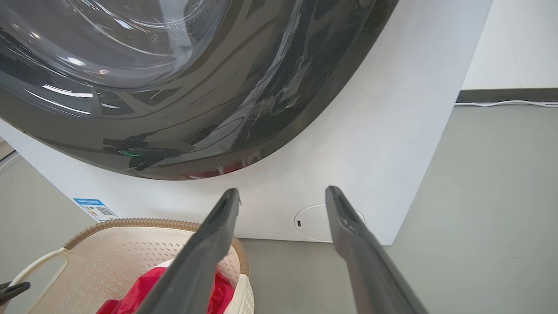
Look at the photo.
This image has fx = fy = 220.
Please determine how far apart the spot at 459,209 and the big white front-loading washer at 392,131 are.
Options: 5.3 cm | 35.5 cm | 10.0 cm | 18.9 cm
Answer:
35.5 cm
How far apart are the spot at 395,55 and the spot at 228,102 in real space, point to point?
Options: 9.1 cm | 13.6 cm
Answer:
13.6 cm
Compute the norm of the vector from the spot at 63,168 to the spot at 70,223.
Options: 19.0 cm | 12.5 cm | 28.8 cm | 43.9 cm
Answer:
19.0 cm
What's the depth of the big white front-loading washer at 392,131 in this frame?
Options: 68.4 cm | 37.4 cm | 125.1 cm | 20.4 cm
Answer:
20.4 cm
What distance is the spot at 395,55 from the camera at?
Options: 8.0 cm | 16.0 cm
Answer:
16.0 cm
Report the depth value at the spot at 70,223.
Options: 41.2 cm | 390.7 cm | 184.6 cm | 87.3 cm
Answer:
41.2 cm
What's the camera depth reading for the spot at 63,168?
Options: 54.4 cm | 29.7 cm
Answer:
29.7 cm
